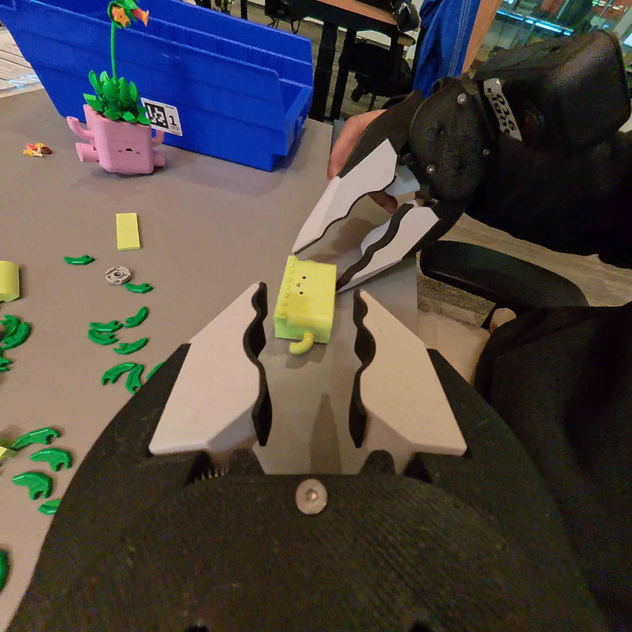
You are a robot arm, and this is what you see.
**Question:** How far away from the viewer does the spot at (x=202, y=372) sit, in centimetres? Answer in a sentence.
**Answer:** Measured from the camera, the spot at (x=202, y=372) is 8.2 cm away.

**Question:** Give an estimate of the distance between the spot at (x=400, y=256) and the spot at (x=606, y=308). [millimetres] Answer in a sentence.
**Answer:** The 3D distance between the spot at (x=400, y=256) and the spot at (x=606, y=308) comes to 183 mm.

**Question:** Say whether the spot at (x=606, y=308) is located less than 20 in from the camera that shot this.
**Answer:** yes

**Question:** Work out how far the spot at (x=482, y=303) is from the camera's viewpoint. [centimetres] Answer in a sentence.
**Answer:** The spot at (x=482, y=303) is at a depth of 131.4 cm.

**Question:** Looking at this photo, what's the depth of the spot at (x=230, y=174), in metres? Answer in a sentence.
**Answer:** Relative to the camera, the spot at (x=230, y=174) sits at a depth of 0.325 m.

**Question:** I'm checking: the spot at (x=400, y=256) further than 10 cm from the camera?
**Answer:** yes

